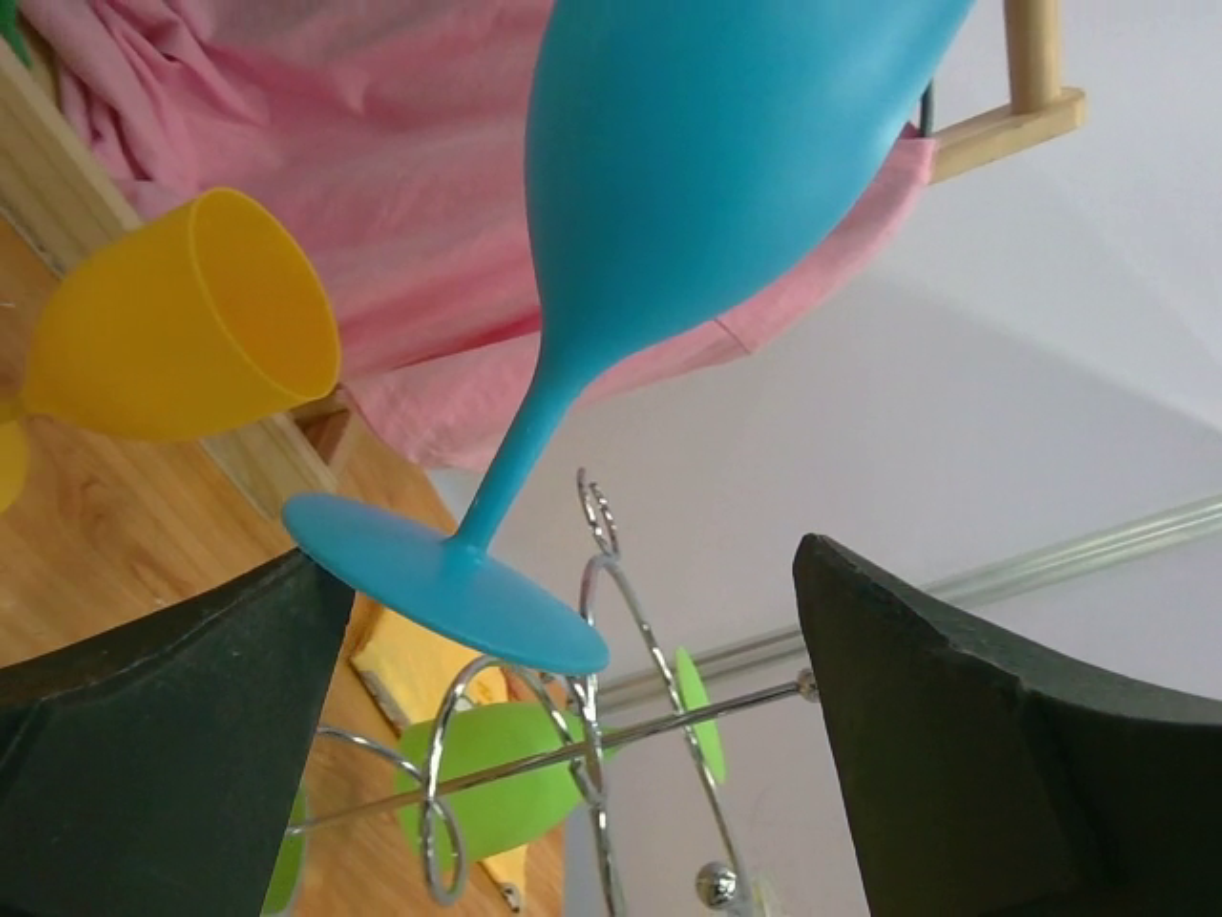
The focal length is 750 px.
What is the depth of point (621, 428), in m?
0.783
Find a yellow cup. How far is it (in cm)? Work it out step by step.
Location: (193, 329)
Opposite edges: (132, 233), (204, 435)
Size in the image = sqrt((204 - 132)**2 + (435 - 233)**2) = 214 px
Physical size ~ 7.4 cm
Depth = focal length * physical size / size in the image = 750 * 7.4 / 214 = 25.9 cm
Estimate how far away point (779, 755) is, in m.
0.832
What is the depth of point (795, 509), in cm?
85.3
